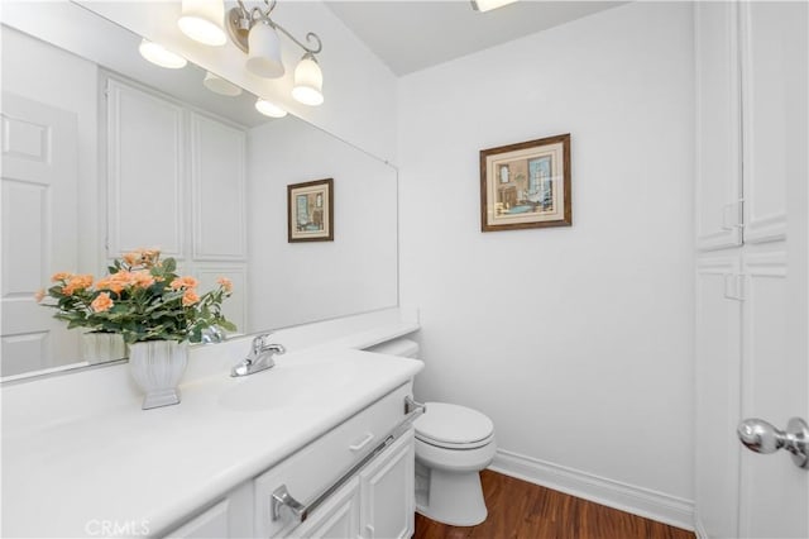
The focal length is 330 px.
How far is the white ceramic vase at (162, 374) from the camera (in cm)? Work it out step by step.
Edges: (159, 340), (159, 407)
True size ≈ 17.3 cm
Apparent size = 407 − 340 = 67 px
Depth = focal length × true size ÷ apparent size = 330 × 17.3 ÷ 67 = 85.2 cm
